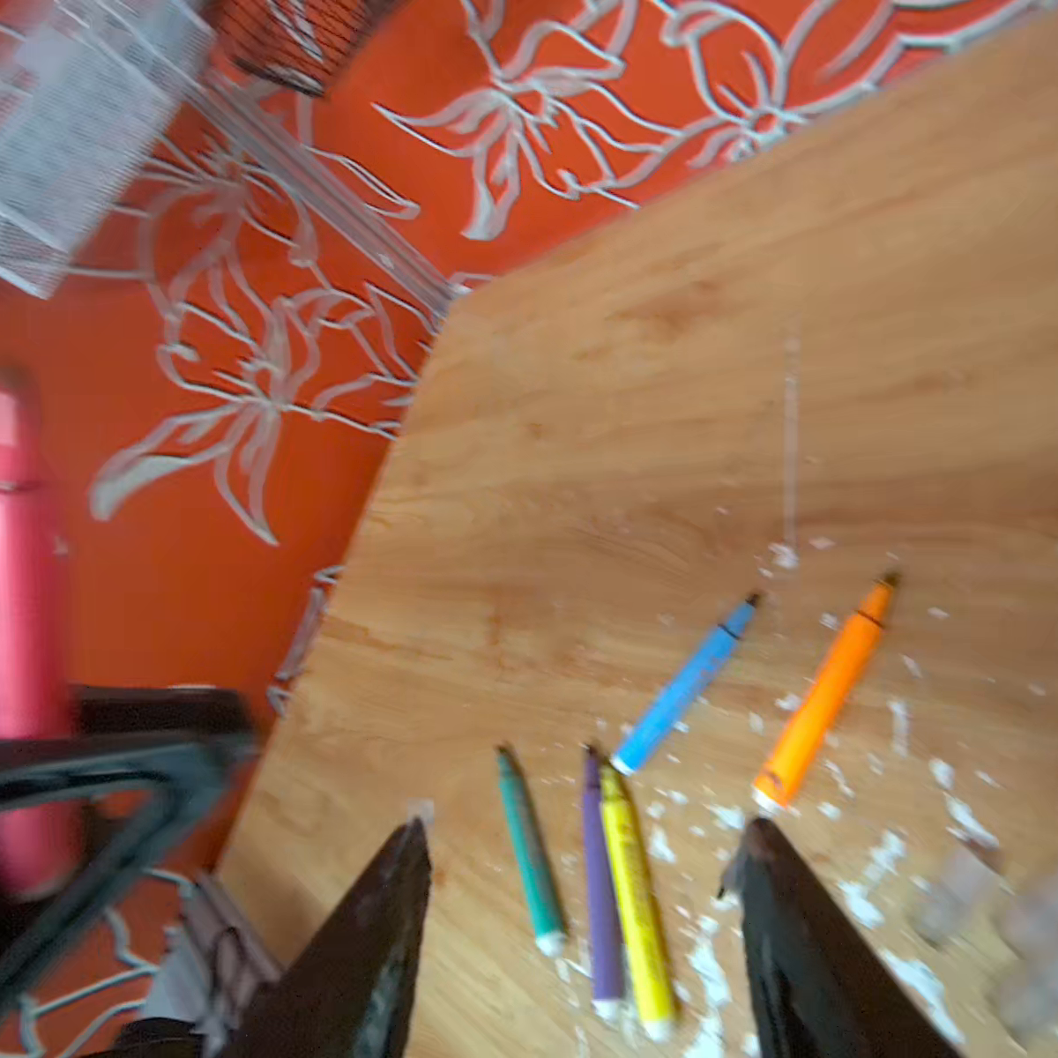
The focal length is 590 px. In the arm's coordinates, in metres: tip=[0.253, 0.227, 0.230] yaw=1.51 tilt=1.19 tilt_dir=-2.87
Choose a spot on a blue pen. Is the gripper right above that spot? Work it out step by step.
Blue pen: at (706, 663)
Where the gripper would land: (936, 905)
Offset right in the picture ≈ -0.082 m
Offset up in the picture ≈ 0.112 m
Picture right, in the arm's axes = (cos(yaw), sin(yaw)) = (cos(1.51), sin(1.51)) = (0.061, 0.998)
Picture up, in the arm's axes = (-sin(yaw), cos(yaw)) = (-0.998, 0.061)
Move = offset right × picture right + offset up × picture up = -0.082 × (0.061, 0.998) + 0.112 × (-0.998, 0.061) = (-0.117, -0.075) m
Goal = tip + move = (0.253, 0.227) + (-0.117, -0.075) = (0.136, 0.152) m
Length of the move = √((-0.117)² + (-0.075)²) = 0.139 m
Lined up (within 0.02 m)? 0.139 ≥ 0.02, so no
